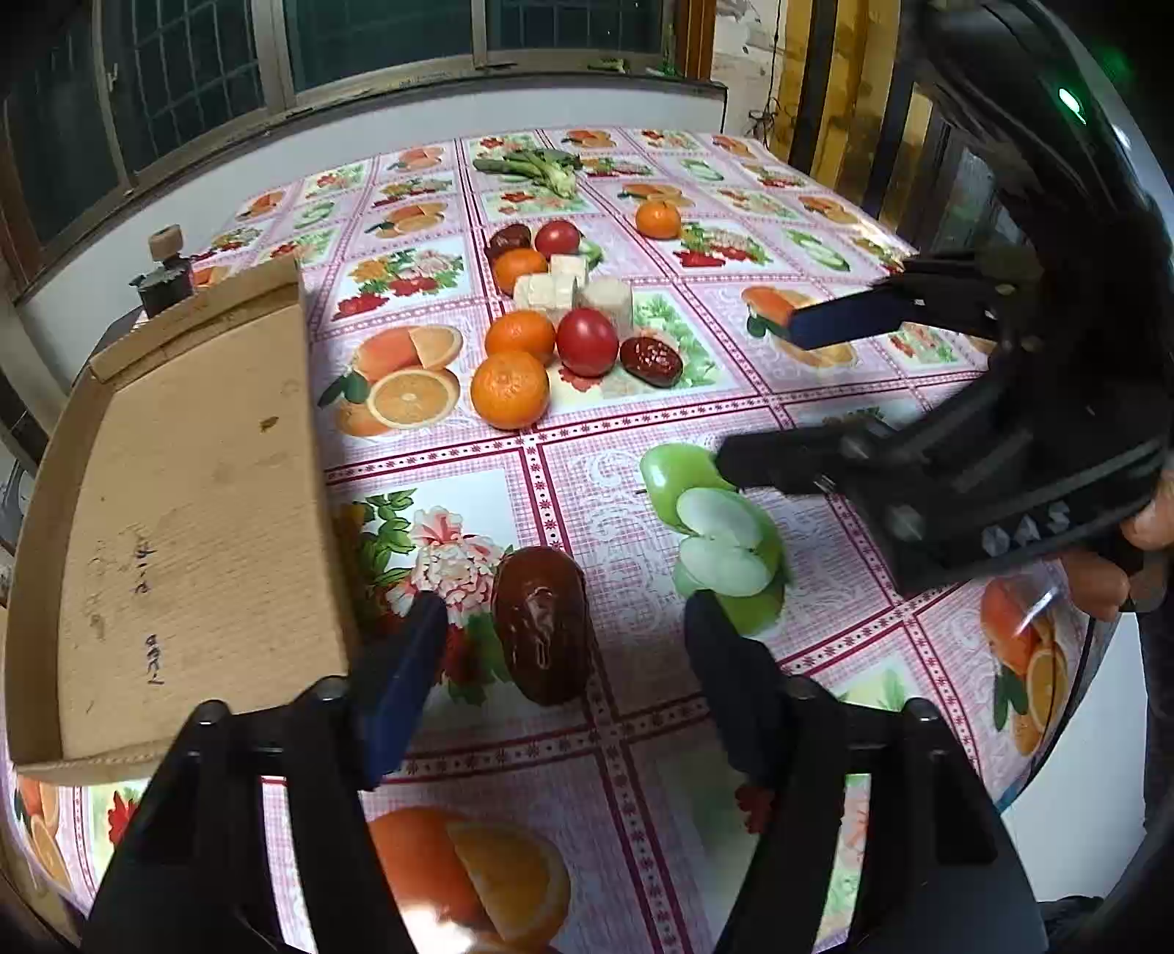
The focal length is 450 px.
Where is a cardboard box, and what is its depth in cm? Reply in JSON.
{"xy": [202, 607], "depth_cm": 13.4}
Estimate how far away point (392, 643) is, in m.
0.091
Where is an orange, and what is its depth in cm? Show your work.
Location: (511, 389)
Opposite edges: (471, 390), (549, 390)
Size in the image = 549 - 471 = 78 px
Physical size ~ 3.3 cm
Depth = focal length * physical size / size in the image = 450 * 3.3 / 78 = 19.0 cm
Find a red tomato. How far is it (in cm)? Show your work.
Location: (588, 343)
Opposite edges: (556, 342), (618, 342)
Size in the image = 618 - 556 = 62 px
Physical size ~ 2.9 cm
Depth = focal length * physical size / size in the image = 450 * 2.9 / 62 = 21.0 cm
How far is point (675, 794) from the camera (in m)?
0.107
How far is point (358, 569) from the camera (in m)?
0.155
